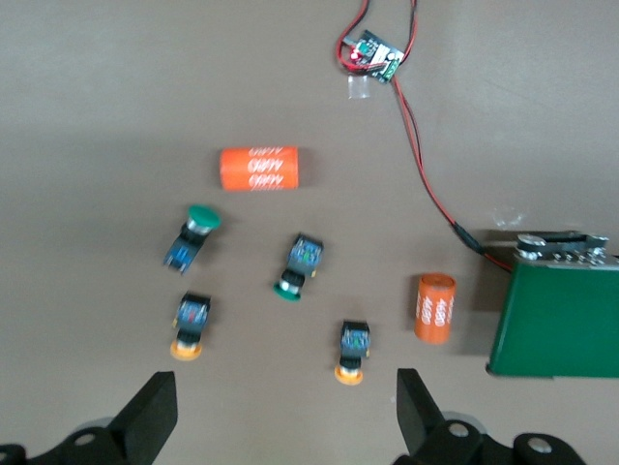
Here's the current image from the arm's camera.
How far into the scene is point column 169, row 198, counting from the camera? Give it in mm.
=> Roughly 447 mm.
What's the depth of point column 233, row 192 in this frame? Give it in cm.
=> Estimated at 44.9 cm.
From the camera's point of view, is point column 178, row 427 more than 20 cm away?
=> yes
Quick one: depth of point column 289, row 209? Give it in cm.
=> Somewhere near 45.8 cm.
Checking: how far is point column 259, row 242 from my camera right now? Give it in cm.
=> Depth: 47.1 cm.
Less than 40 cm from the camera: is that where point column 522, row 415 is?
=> no
